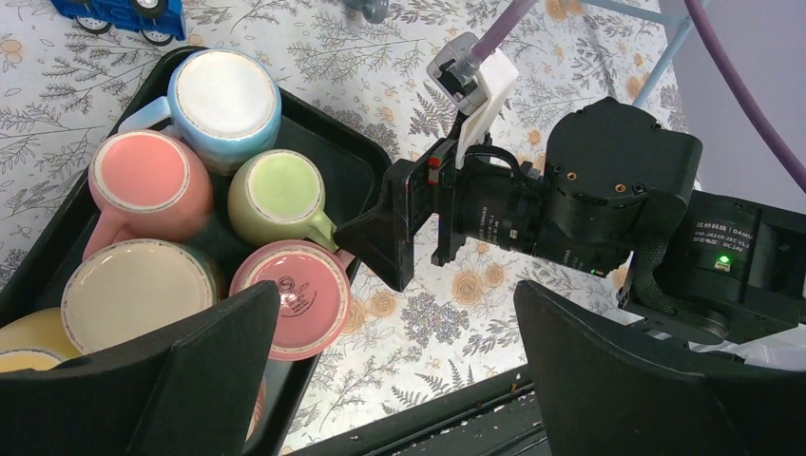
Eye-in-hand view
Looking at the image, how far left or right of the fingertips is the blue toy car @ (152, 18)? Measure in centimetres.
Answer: left 20.7 cm
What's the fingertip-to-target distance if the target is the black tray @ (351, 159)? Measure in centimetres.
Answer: 31.2 cm
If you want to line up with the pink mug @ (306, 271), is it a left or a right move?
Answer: left
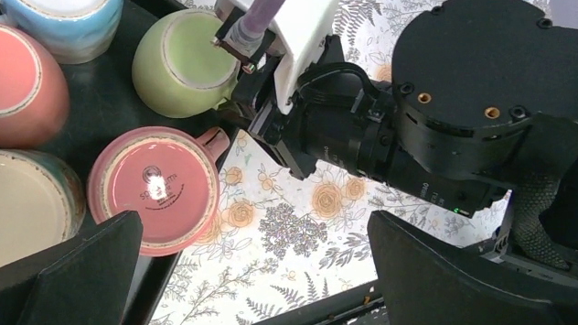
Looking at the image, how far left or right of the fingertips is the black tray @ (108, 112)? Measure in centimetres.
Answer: left 13.7 cm
